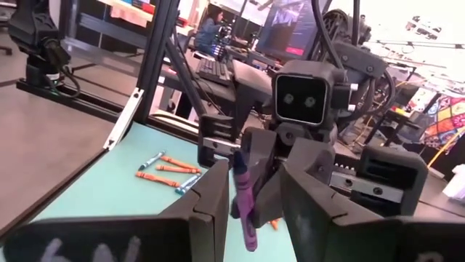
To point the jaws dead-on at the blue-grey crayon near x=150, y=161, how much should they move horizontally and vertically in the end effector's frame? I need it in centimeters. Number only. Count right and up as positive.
-18.7, -17.2
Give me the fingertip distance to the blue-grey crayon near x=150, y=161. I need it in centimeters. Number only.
42.2
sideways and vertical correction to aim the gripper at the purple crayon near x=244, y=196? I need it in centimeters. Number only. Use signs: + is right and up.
-0.6, -2.2
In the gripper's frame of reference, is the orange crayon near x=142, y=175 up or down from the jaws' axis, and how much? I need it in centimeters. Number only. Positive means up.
-17.6
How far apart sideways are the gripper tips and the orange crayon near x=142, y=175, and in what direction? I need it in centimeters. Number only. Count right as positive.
-18.7
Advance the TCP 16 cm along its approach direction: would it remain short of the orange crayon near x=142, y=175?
yes
